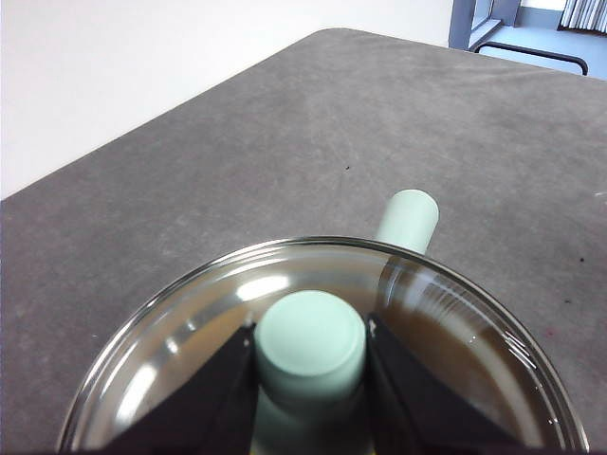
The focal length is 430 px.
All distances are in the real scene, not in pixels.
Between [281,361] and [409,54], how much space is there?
0.693 metres

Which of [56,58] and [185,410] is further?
[56,58]

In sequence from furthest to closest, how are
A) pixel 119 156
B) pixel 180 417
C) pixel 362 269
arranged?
1. pixel 119 156
2. pixel 362 269
3. pixel 180 417

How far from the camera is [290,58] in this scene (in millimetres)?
718

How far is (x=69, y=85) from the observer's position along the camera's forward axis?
48.8 cm

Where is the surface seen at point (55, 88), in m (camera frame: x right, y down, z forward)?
(-0.281, -0.154, 0.477)

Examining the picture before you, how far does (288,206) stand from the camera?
1.462 ft

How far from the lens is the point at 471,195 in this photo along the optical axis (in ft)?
1.454

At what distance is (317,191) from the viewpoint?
0.462 metres

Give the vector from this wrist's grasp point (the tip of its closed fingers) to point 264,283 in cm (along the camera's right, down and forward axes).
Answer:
(-2.2, -0.1, 6.8)

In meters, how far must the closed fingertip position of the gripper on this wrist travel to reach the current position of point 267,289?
0.071

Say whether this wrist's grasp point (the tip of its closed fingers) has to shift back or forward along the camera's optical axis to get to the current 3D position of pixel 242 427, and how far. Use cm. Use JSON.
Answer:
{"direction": "back", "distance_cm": 2.8}

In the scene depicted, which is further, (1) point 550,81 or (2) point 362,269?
(1) point 550,81

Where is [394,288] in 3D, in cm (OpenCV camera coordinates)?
(3.7, 2.7, 19.2)

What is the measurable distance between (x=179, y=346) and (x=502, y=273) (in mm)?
288

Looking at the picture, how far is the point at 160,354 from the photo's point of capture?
0.570 feet

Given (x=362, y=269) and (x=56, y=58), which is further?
(x=56, y=58)

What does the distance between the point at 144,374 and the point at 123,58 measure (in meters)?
0.474

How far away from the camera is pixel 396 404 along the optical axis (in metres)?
0.091

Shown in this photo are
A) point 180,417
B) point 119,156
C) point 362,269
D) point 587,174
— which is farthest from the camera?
point 119,156

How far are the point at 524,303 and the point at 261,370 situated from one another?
11.48 inches

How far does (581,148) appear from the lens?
1.603 ft

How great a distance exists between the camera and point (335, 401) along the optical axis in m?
0.117

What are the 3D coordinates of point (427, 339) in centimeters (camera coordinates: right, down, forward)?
(4.8, 4.6, 17.8)

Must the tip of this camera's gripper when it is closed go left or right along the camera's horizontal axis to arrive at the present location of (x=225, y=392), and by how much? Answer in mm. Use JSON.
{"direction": "left", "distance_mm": 18}

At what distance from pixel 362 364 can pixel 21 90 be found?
0.493 m

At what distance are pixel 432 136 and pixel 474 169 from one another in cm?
7.8
